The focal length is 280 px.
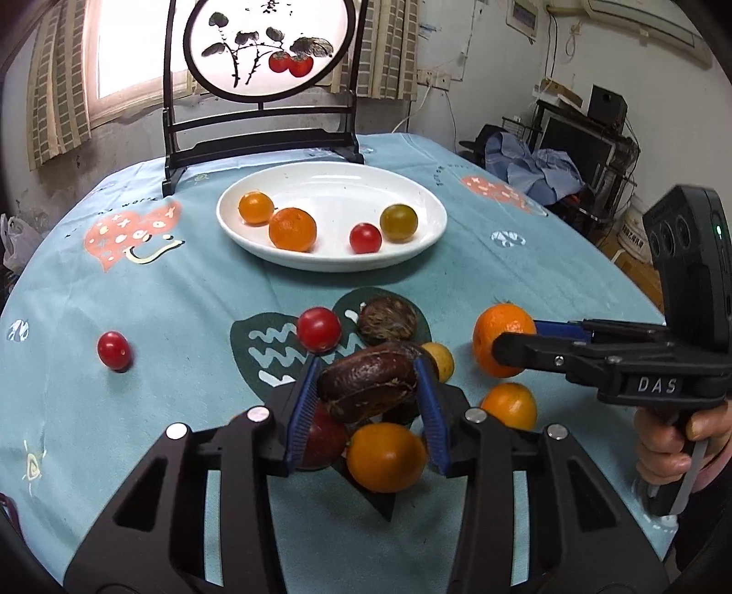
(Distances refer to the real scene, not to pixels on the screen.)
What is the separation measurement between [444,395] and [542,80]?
5.517ft

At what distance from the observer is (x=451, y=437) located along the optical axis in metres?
0.071

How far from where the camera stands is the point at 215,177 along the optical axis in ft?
1.294

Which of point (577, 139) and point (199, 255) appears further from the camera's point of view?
point (577, 139)

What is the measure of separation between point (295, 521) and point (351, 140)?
546 mm

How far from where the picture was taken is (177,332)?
0.579 feet

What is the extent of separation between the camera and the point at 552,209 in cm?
86.3

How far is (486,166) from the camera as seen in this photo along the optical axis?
3.413ft

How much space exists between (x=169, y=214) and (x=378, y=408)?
362 mm

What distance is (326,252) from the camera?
26.1 centimetres

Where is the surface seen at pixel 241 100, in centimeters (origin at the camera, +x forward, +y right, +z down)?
(37.5, -21.9, -33.3)

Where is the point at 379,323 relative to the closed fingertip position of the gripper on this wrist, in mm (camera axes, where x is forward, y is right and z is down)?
(58, 10, -12)

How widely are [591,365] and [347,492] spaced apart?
0.134 metres

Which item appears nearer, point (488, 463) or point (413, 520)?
point (488, 463)

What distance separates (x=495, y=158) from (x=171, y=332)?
1252 mm

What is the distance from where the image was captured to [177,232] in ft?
0.888

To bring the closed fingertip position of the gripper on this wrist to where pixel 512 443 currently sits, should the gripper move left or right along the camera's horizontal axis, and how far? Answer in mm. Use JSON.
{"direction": "right", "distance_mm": 44}

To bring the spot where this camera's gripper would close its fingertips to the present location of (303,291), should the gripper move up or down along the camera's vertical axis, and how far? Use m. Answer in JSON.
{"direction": "up", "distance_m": 0.034}

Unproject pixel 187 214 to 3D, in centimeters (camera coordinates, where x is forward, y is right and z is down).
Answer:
(29.7, -22.7, -9.6)

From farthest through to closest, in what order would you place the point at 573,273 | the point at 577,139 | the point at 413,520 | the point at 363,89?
the point at 577,139 > the point at 363,89 > the point at 573,273 > the point at 413,520

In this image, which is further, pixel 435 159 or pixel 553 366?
pixel 435 159

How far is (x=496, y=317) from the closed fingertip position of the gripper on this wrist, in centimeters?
8.3

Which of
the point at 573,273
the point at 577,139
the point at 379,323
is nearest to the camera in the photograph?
the point at 379,323

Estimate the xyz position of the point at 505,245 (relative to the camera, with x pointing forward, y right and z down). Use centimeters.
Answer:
(30.3, 16.6, -5.3)

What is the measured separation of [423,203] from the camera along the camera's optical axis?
0.340 meters

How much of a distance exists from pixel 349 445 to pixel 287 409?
2.27 inches

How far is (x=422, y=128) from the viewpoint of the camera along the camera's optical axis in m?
1.143
